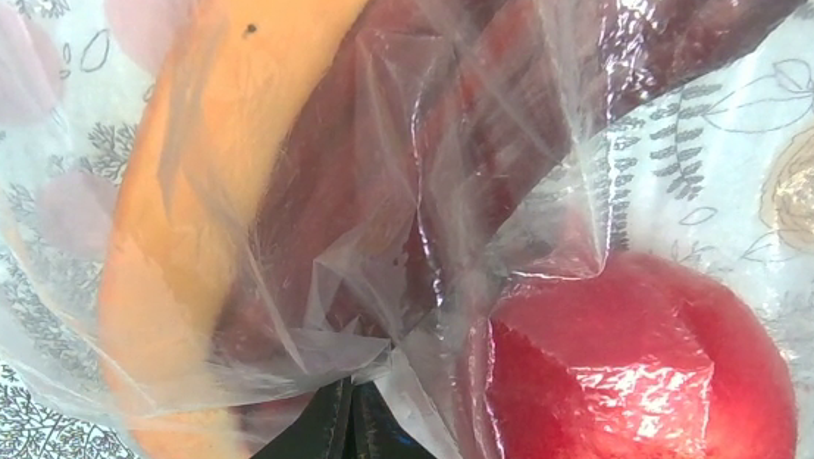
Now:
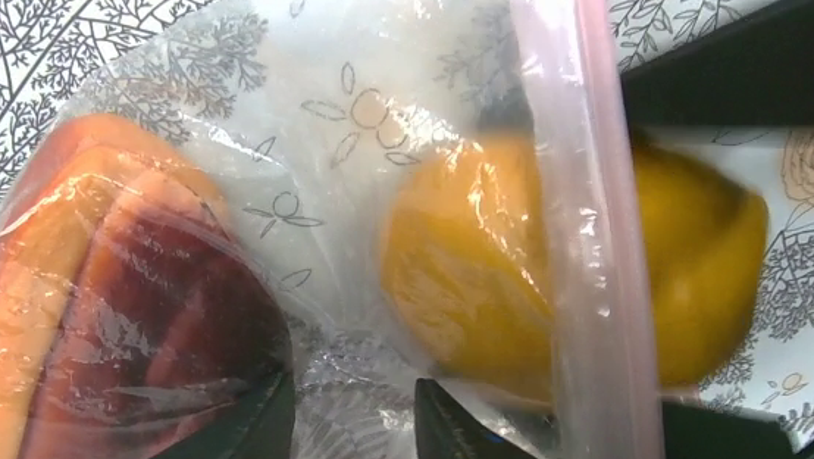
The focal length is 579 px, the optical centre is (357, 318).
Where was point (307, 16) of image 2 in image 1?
out of view
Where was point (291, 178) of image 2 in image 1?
out of view
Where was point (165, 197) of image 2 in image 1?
out of view
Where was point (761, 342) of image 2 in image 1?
out of view
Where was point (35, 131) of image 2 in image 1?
out of view
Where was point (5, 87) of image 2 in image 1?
out of view
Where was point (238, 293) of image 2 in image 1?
out of view
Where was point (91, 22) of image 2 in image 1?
out of view
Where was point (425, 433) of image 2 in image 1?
on the gripper
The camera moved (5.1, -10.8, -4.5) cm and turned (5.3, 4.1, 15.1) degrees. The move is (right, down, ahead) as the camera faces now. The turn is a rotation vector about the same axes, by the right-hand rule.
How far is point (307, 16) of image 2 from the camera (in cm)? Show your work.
Match in image 1: out of view, so can't triangulate
Estimated depth ≈ 12.9 cm
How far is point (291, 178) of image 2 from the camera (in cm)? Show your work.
Match in image 1: out of view, so can't triangulate
Estimated depth ≈ 14.4 cm
